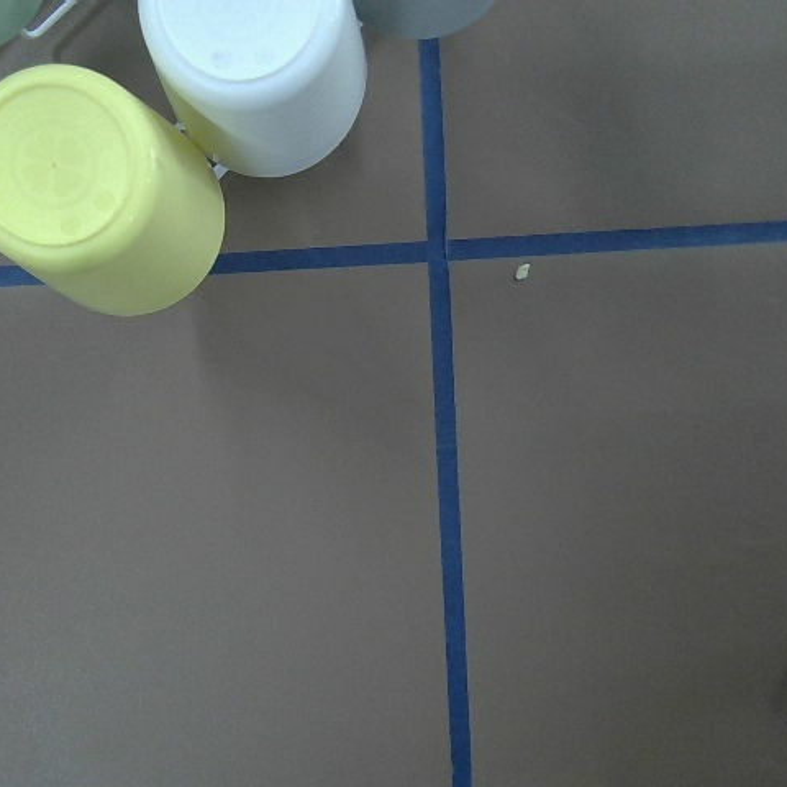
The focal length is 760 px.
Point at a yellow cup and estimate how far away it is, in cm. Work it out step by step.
Position in the image: (82, 184)
Opposite edges: (33, 272), (148, 109)
Span in pixels = √((148 - 33)² + (272 - 109)²) = 199 px
Physical span ≈ 5.6 cm
Depth = focal length × physical span / span in pixels = 760 × 5.6 / 199 = 21.4 cm
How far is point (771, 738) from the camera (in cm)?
36.7
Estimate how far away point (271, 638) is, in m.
0.374
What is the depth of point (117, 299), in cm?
25.8
